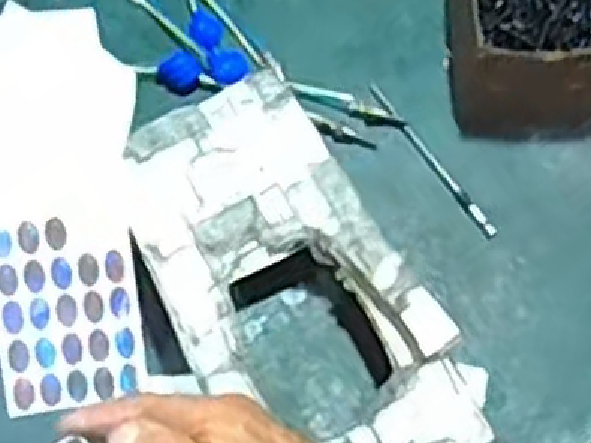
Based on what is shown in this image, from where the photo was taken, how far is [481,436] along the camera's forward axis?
68.3 cm

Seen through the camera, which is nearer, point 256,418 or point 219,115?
point 256,418

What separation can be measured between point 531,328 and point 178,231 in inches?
10.06

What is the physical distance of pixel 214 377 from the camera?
694 millimetres

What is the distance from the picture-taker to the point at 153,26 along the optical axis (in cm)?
84.9

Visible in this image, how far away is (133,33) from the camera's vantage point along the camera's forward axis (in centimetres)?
85.2

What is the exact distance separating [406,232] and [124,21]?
0.27 metres

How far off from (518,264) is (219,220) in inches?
8.68

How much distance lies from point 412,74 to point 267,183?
0.571 feet

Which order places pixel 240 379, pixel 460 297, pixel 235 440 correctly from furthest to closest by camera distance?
pixel 460 297
pixel 240 379
pixel 235 440

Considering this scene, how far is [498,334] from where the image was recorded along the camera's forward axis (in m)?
0.78

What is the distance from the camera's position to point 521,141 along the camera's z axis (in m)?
0.83

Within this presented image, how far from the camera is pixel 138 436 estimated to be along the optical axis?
1.618 ft

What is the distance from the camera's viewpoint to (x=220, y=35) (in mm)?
840

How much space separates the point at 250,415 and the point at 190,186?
26.0 cm

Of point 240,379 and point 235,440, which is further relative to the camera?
point 240,379

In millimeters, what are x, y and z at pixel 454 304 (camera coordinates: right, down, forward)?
(112, 59, 790)

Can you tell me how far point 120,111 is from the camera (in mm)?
751

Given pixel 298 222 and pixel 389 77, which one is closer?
pixel 298 222

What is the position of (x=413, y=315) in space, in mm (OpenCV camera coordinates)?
(74, 59, 702)

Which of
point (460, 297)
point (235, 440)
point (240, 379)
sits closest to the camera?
point (235, 440)

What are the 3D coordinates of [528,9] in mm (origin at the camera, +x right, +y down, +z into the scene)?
(172, -156, 826)

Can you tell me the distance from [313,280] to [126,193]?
0.485 feet
